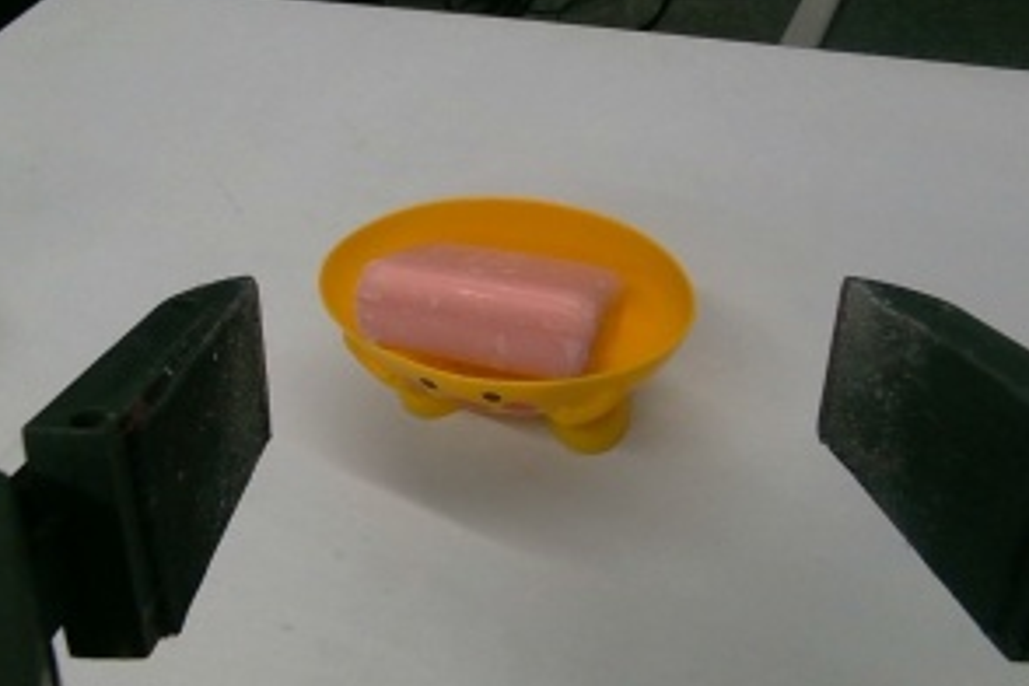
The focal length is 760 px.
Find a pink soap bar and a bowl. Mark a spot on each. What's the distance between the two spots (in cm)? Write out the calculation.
Pink soap bar: pixel (484, 306), depth ≈ 22.2 cm
Bowl: pixel (582, 404), depth ≈ 22.9 cm
Difference in the image plane ≈ 4.2 cm
Depth difference = 22.9 − 22.2 = 0.7 cm
Distance = √(difference in the image plane² + depth difference²) = √(4.2² + 0.7²) = 4.3 cm
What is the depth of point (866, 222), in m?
0.30
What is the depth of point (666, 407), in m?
0.27
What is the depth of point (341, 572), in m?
0.25
